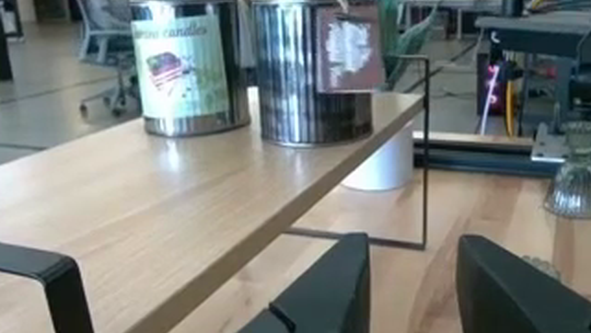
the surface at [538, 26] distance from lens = 94.1cm
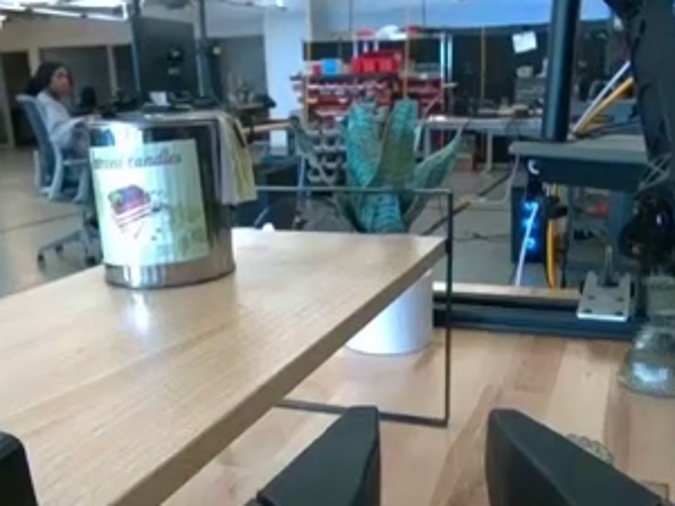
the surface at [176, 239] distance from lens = 39.1cm
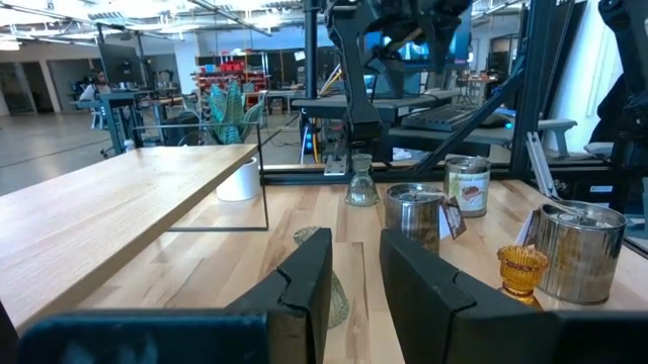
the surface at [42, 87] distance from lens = 365.9cm
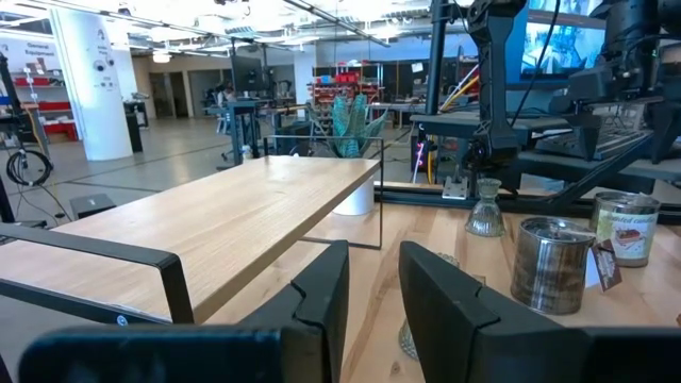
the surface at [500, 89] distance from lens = 62.6cm
